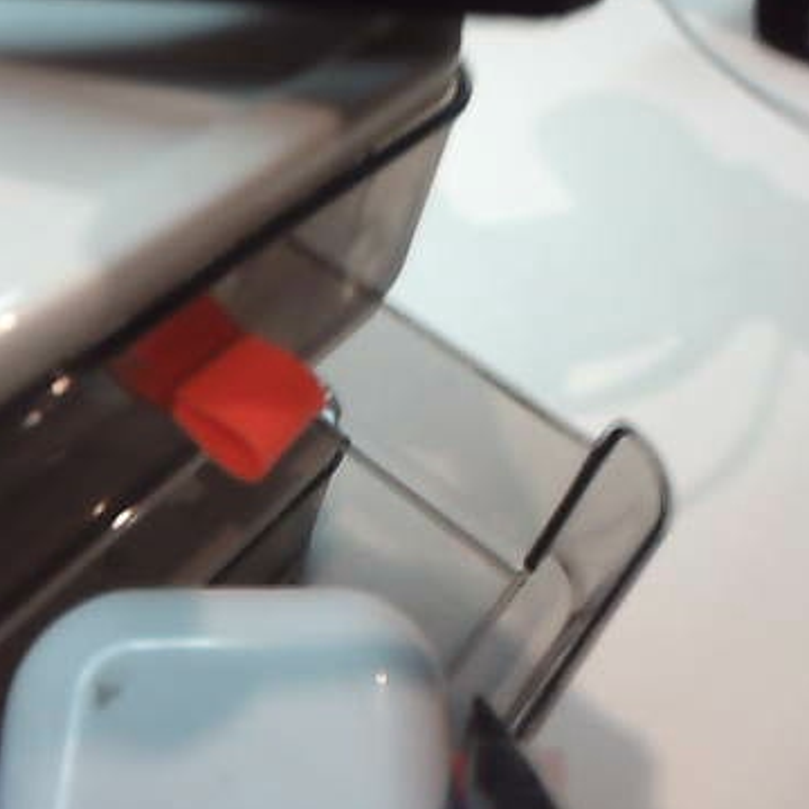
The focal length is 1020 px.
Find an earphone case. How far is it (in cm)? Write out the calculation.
Pixel: (221, 735)
Opposite edges: (1, 730), (450, 730)
Span in pixels = 450 − 1 = 449 px
True span ≈ 3.9 cm
Distance from the camera = focal length × true span ÷ span in pixels = 1020 × 3.9 ÷ 449 = 8.9 cm
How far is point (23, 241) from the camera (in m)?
0.101
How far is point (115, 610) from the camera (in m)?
0.097
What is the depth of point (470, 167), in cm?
38.6
